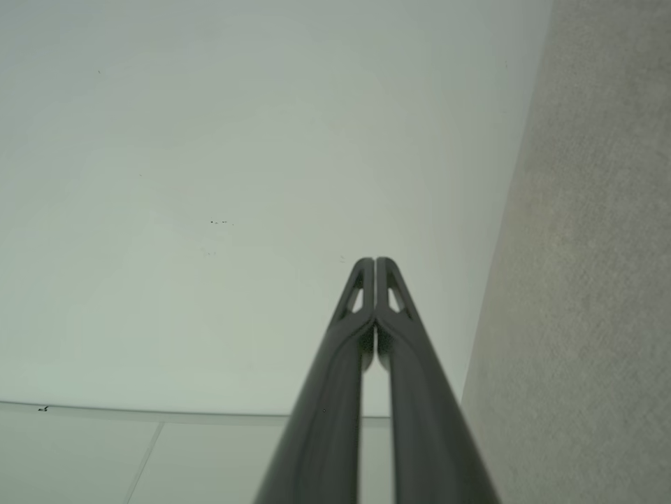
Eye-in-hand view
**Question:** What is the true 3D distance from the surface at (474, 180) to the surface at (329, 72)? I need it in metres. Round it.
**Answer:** 0.31 m

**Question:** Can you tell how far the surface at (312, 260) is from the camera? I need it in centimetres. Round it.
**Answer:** 74 cm

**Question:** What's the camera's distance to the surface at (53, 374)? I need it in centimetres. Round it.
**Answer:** 104 cm

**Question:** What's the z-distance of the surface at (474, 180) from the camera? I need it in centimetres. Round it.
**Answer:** 60 cm

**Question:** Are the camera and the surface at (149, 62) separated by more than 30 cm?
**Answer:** yes

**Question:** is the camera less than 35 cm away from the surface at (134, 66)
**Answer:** no

